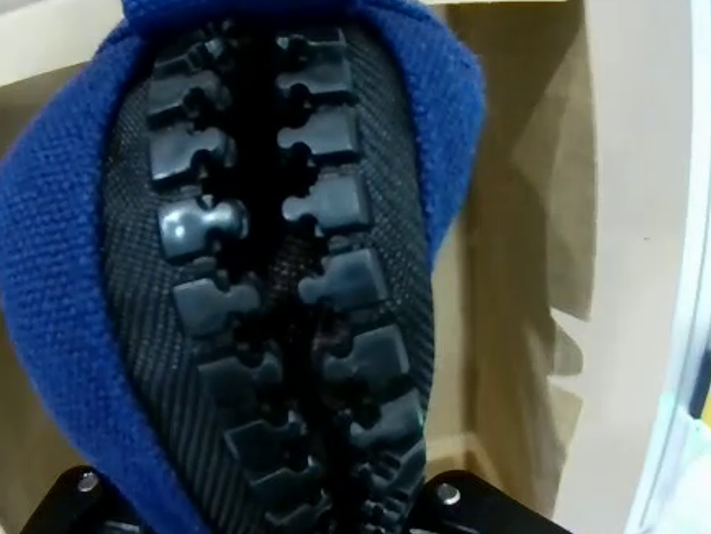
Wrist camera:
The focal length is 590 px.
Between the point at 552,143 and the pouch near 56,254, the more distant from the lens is the point at 552,143.
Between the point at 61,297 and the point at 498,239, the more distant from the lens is the point at 498,239.
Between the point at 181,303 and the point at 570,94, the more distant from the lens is the point at 570,94.
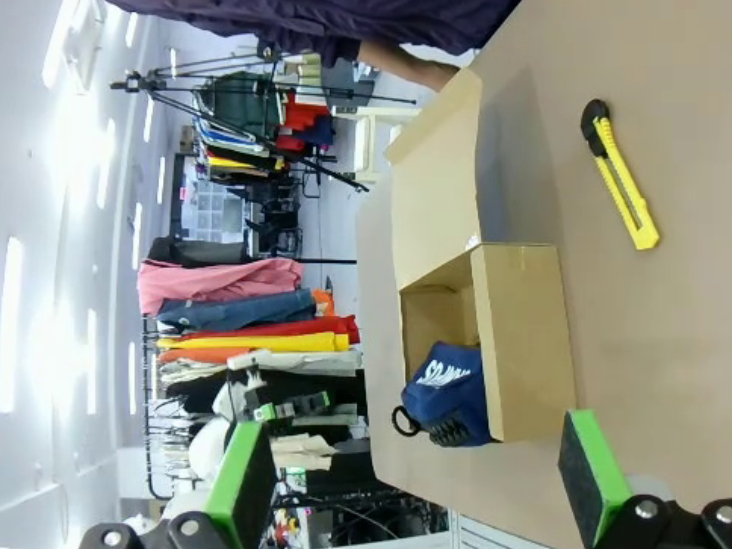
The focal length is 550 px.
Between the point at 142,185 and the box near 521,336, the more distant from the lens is the point at 142,185.
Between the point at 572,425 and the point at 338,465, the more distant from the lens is the point at 338,465.
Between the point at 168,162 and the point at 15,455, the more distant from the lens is the point at 168,162.
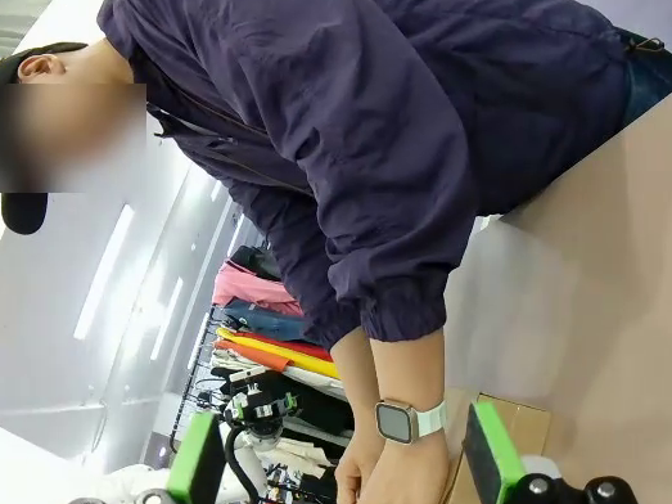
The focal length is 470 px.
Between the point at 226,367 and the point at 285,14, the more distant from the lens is the point at 226,367.
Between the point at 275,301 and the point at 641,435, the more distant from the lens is the point at 275,301.
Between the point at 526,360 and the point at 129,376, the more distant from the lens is the point at 129,376.
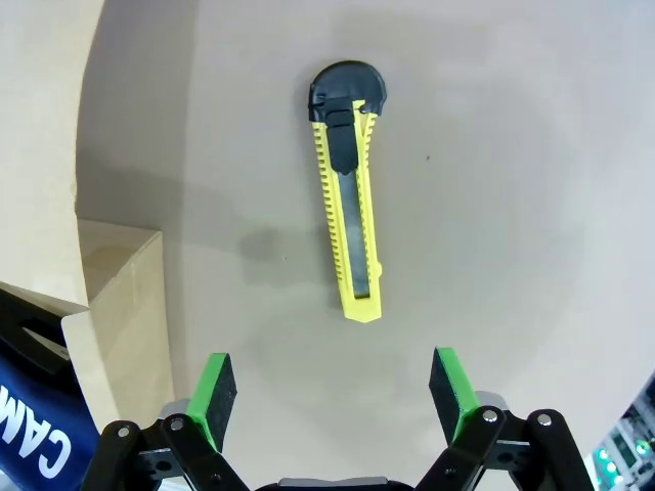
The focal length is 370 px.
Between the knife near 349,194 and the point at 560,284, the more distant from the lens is the point at 560,284.
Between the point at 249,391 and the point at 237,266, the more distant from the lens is the point at 249,391.
